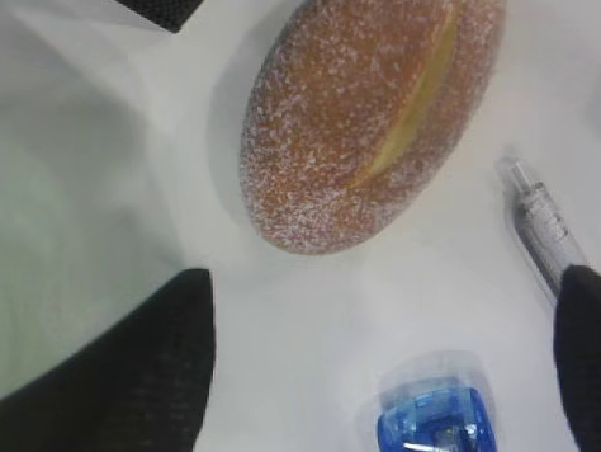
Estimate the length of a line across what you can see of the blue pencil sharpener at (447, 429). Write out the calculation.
True size ≈ 3.7 cm
Opposite edges: (377, 429), (491, 429)
Apparent size = 491 − 377 = 114 px
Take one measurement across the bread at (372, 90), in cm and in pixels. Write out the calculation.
True size ≈ 5.8 cm
Opposite edges: (280, 35), (457, 141)
Apparent size = √((457 − 280)² + (141 − 35)²) = 206 px
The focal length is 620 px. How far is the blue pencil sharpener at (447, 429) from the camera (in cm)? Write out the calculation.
Depth = focal length × true size / apparent size = 620 × 3.7 / 114 = 20.1 cm
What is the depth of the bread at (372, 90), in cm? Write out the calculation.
Depth = focal length × true size / apparent size = 620 × 5.8 / 206 = 17.5 cm
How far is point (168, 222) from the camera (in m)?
0.231
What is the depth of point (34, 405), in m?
0.074
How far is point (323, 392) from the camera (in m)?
0.221
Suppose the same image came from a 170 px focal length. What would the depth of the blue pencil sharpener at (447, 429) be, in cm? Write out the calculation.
Depth = focal length × true size / apparent size = 170 × 3.7 / 114 = 5.5 cm
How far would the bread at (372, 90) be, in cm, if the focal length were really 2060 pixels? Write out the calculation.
Depth = focal length × true size / apparent size = 2060 × 5.8 / 206 = 58.0 cm
